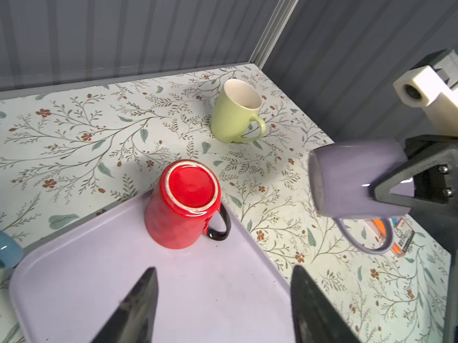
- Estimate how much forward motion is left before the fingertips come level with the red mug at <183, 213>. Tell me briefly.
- Something like 158 millimeters.
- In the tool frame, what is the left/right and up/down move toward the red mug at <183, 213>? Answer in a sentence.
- Move 44 millimeters left and 111 millimeters down.
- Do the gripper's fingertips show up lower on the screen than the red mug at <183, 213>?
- Yes.
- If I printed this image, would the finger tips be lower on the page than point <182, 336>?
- No.
